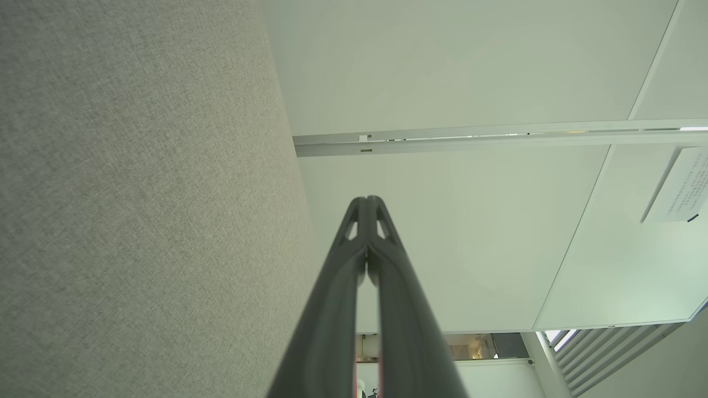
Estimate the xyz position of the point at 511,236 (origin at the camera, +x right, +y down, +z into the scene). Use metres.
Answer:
(0.549, 0.172, 0.943)

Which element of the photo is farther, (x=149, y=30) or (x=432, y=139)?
(x=432, y=139)

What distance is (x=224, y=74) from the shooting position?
0.850ft

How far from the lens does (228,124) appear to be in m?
0.263

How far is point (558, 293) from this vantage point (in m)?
1.068

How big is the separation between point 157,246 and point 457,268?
1.064 m

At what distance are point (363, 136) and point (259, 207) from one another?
1.760 ft

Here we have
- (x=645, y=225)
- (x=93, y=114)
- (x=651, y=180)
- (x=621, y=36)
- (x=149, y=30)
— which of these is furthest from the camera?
(x=645, y=225)

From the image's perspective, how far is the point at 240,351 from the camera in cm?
27.3

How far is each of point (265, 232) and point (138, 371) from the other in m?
0.183

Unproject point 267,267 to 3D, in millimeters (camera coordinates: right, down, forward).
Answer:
(-111, 100, 336)

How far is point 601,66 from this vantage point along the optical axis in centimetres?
63.9

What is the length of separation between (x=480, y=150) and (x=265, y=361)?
73.6cm

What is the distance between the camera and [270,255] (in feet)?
1.127

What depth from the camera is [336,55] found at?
0.686m

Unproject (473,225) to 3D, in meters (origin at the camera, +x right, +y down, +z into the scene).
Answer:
(0.412, 0.129, 0.937)

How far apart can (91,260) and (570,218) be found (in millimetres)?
1136

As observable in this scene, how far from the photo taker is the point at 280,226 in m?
0.385

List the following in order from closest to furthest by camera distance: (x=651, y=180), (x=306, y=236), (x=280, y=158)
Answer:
(x=280, y=158) → (x=306, y=236) → (x=651, y=180)

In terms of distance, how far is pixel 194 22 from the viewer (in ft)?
0.714

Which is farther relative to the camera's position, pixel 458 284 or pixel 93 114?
pixel 458 284

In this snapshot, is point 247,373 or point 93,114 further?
point 247,373

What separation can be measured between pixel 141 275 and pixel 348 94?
2.177ft
